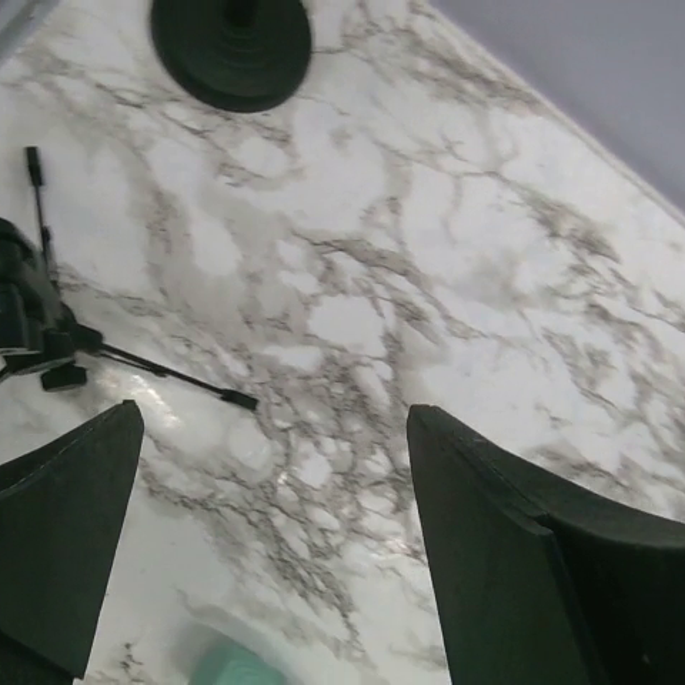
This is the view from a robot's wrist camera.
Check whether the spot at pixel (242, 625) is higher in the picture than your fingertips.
No.
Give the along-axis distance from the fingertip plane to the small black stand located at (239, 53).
That'd be 30 cm.
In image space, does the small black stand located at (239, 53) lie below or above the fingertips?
In the picture, the small black stand located at (239, 53) is above the fingertips.
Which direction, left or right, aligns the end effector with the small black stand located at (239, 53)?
Left, as far as I can tell.
